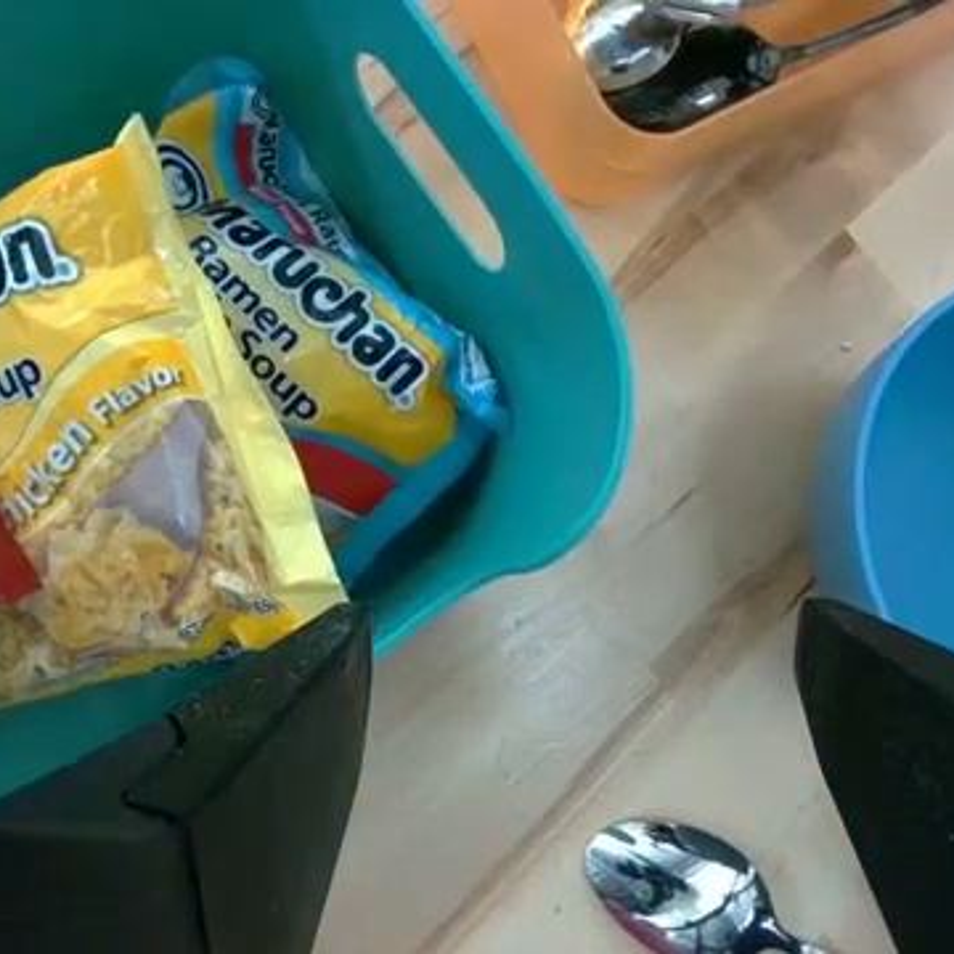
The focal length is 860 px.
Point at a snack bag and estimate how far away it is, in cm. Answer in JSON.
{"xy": [374, 374], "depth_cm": 22.4}
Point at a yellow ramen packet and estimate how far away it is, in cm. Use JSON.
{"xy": [43, 321], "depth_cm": 18.7}
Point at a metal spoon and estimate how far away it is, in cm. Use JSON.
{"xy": [679, 889], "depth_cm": 28.5}
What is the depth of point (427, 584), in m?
0.228
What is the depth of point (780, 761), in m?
0.301
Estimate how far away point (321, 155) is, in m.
0.245
